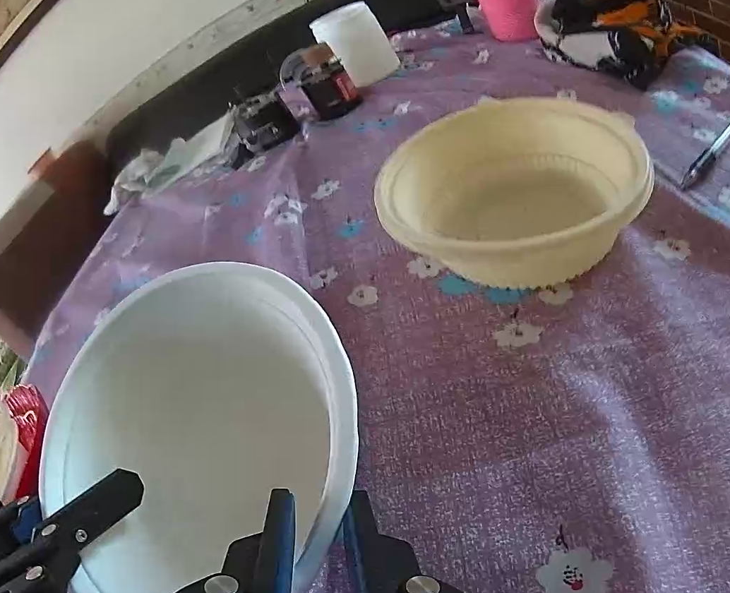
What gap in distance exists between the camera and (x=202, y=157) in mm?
647

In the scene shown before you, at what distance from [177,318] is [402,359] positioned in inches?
4.19

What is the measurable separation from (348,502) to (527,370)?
104mm

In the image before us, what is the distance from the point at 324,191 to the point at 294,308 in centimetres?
23.6

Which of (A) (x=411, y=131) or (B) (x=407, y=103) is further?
(B) (x=407, y=103)

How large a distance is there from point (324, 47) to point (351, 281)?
346 mm

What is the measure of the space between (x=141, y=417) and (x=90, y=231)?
5.697 ft

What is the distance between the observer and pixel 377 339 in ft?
0.738

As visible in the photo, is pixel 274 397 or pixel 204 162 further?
pixel 204 162

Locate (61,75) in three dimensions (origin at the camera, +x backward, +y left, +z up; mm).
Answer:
(-1468, 1319, 1133)

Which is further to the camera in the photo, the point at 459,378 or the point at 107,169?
the point at 107,169

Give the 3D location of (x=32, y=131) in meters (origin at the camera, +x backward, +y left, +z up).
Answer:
(-1.613, 1.604, 0.957)

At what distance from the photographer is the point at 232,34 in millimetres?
1509

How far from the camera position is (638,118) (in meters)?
0.268

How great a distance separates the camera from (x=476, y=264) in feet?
0.614

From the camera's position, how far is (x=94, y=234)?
155.1 cm

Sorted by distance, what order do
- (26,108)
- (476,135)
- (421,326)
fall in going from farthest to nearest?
(26,108) > (476,135) > (421,326)

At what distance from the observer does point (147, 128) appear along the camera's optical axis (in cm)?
155.2

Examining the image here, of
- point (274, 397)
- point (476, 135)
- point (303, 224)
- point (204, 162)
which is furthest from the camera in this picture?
point (204, 162)

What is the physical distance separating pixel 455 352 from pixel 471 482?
0.211ft

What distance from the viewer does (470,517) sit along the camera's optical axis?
14.0 centimetres

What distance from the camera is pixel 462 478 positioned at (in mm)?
153

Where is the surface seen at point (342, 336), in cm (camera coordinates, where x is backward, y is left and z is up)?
(-23.8, 1.3, -2.2)
